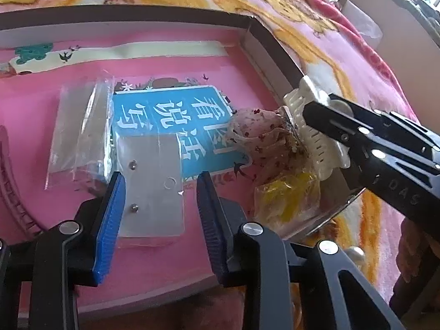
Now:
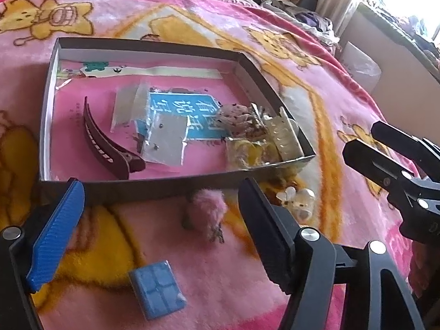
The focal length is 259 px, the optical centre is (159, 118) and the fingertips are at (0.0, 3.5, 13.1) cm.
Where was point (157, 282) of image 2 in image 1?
out of view
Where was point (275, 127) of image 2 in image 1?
[317, 143]
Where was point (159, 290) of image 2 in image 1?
out of view
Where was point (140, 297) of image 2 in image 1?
out of view
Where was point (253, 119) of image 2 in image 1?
[287, 135]
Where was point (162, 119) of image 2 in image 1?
[134, 151]
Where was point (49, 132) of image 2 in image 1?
out of view
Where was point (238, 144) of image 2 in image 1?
[272, 194]
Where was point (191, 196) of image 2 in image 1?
[195, 314]
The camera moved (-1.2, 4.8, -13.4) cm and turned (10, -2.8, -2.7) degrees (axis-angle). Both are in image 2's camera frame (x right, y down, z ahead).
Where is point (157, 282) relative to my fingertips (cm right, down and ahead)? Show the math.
In image 1: out of view, so can't triangulate
Estimated depth ≈ 16.2 cm
Right of the camera ≈ -0.1 cm
Down from the camera ≈ 12.0 cm
Offset = (right, down, depth) - fingertips = (-0.1, 12.0, 16.2) - (0.0, 3.5, 13.1) = (-0.1, 8.5, 3.1) cm
Between the fingers? no
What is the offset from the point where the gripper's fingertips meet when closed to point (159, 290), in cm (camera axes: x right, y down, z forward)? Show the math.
In image 1: out of view, so can't triangulate
Estimated depth ≈ 15.7 cm
Right of the camera ≈ 0.0 cm
Down from the camera ≈ 12.5 cm
Offset = (right, down, depth) - fingertips = (0.0, 12.5, 15.7) - (0.0, 3.5, 13.1) = (0.0, 9.0, 2.6) cm
Between the fingers? no
